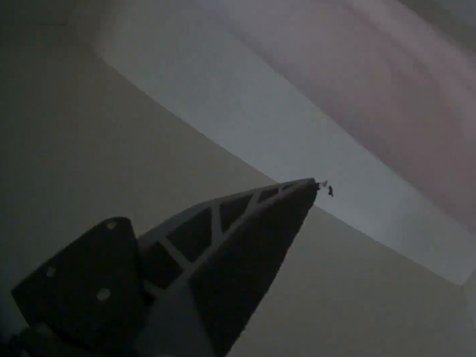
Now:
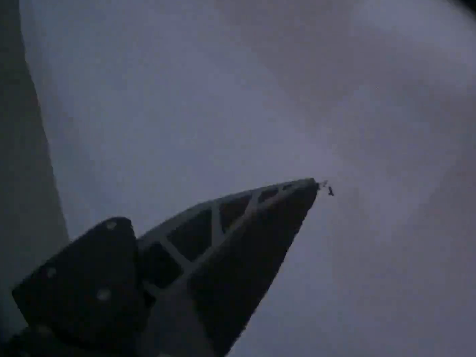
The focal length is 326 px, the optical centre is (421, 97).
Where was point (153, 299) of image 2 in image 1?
on the gripper
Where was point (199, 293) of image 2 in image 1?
on the gripper
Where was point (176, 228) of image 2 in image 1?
on the gripper
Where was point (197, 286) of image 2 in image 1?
on the gripper
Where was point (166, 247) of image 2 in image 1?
on the gripper
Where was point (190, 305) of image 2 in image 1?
on the gripper
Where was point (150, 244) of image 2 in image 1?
on the gripper
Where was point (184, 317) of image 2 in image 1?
on the gripper
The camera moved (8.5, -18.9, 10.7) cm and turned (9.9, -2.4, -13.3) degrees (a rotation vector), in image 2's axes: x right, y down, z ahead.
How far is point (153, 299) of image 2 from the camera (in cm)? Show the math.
In image 1: it moves with the camera, so can't triangulate
Depth by eye ≈ 4.9 cm
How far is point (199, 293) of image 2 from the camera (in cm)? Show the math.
In image 1: it moves with the camera, so can't triangulate
Depth by eye ≈ 6.0 cm
